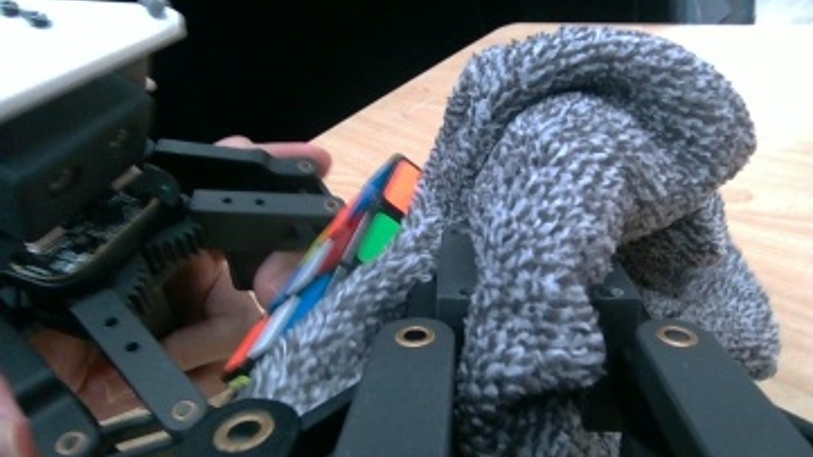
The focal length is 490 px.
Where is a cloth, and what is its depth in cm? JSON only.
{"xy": [586, 185], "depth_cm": 7.6}
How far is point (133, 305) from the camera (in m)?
0.137
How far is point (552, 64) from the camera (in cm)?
8.7
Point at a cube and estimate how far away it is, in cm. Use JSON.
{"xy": [341, 244], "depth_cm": 14.2}
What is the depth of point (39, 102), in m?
0.101
